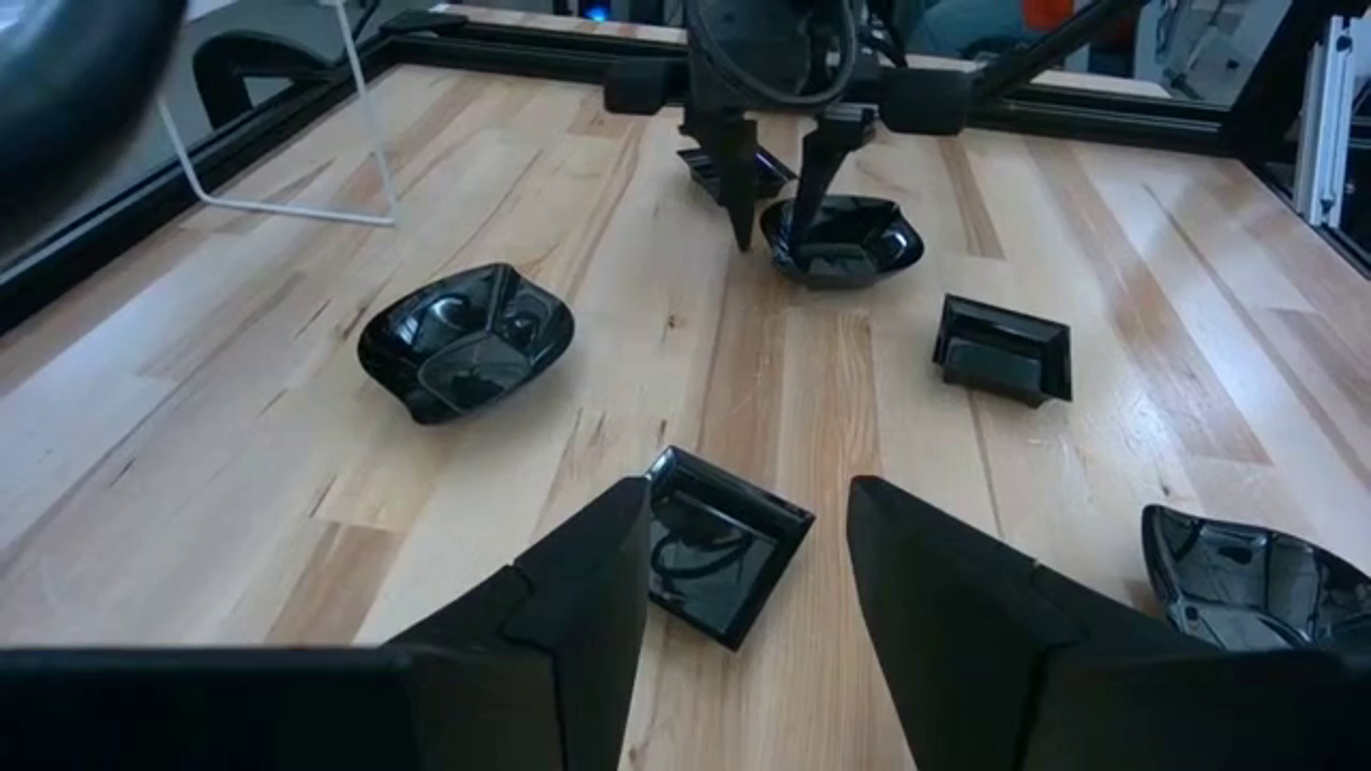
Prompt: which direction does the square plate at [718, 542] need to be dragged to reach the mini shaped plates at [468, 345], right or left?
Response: Left

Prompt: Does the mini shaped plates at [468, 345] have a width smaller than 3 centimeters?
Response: No

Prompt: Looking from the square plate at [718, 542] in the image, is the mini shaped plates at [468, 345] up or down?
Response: Up

